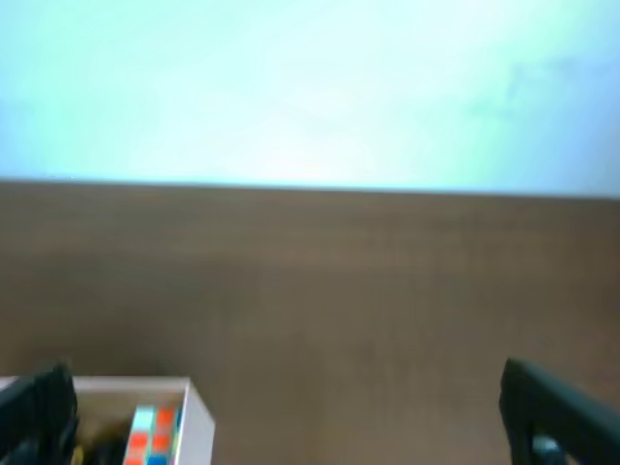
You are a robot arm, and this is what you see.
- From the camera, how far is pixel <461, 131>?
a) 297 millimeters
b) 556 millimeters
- b
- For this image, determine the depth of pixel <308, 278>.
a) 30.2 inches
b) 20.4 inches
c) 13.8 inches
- b
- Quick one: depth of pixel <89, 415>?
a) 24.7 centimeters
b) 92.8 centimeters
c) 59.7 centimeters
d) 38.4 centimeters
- d
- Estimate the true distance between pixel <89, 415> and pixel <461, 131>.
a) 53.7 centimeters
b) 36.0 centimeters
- a
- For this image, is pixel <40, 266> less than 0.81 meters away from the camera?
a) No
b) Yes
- b
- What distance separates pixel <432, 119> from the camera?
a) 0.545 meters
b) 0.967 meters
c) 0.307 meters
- a
